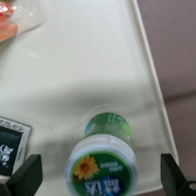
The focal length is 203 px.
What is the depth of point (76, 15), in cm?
20.8
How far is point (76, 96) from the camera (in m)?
0.222
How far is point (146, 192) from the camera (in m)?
0.241
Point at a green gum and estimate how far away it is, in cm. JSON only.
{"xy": [101, 169], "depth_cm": 14.5}
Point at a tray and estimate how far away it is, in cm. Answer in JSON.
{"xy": [93, 60], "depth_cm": 21.5}
